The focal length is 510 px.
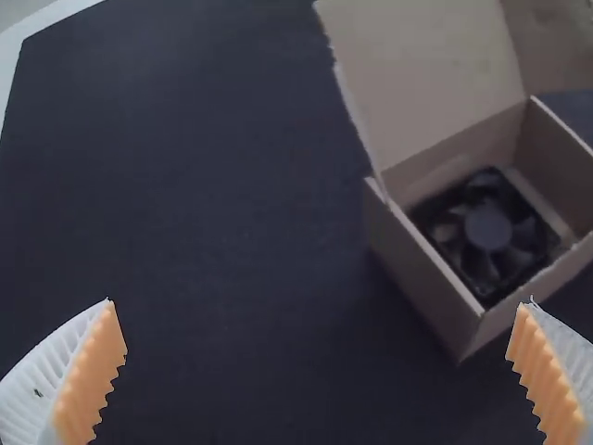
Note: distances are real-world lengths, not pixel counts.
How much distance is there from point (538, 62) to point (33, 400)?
1.321 feet

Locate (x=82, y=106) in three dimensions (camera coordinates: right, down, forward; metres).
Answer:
(-0.310, -0.164, 0.582)

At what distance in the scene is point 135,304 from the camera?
0.413 metres

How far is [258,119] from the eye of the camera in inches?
20.72

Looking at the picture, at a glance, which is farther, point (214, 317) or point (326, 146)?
point (326, 146)

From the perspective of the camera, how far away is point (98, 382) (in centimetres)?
11.4

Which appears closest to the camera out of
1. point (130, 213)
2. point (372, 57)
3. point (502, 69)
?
point (372, 57)

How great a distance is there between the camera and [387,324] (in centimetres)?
38.6

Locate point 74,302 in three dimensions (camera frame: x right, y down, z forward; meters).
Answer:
(-0.226, 0.065, 0.418)

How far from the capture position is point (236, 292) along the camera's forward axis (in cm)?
41.2

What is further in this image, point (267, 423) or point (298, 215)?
point (298, 215)

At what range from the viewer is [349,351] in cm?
37.5

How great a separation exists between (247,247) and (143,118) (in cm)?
23.4

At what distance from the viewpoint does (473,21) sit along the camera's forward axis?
34.4cm

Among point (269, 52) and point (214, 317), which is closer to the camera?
point (214, 317)

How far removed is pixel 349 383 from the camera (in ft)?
1.186

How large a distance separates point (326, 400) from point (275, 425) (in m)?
0.042

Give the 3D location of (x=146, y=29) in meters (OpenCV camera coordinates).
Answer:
(-0.259, -0.304, 0.671)

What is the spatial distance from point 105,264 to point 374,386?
0.873 ft

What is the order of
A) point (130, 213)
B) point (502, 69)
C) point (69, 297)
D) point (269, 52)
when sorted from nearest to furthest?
point (502, 69) < point (69, 297) < point (130, 213) < point (269, 52)

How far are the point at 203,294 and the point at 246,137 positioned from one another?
17.9 cm

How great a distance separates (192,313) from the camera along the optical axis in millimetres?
404

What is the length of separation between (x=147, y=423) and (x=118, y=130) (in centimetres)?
34.4
